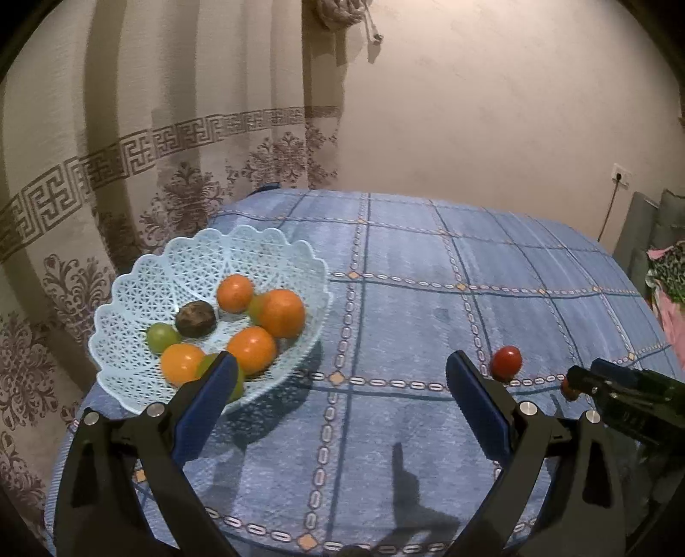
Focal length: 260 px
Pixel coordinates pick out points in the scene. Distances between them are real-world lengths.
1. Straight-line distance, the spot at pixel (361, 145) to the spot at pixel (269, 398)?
1084 millimeters
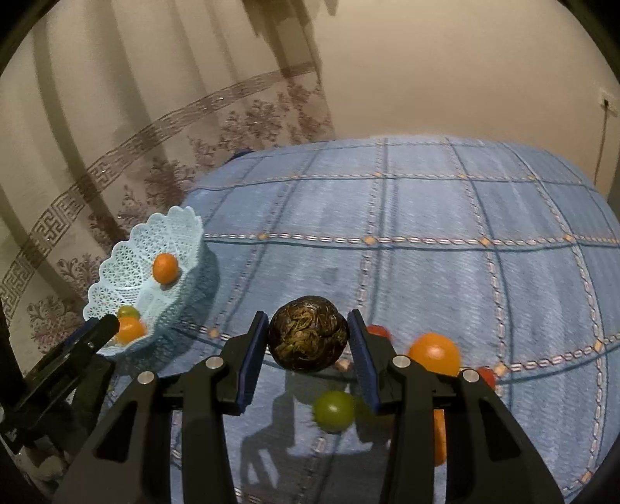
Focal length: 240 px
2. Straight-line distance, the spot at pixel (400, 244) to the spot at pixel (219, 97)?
569 millimeters
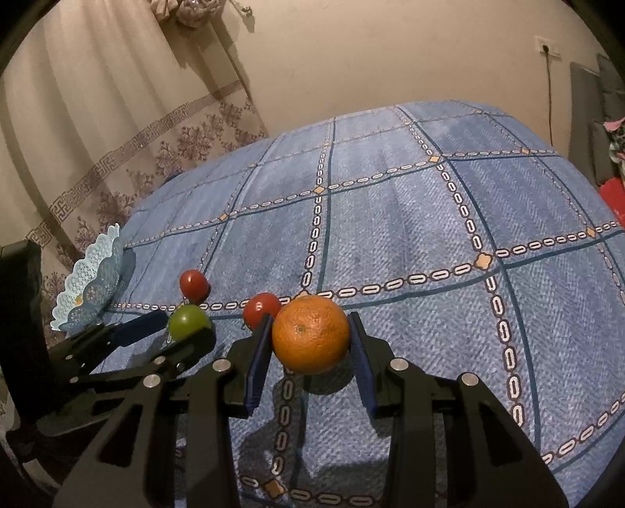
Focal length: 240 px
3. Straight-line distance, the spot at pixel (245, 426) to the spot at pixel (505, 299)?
172 millimeters
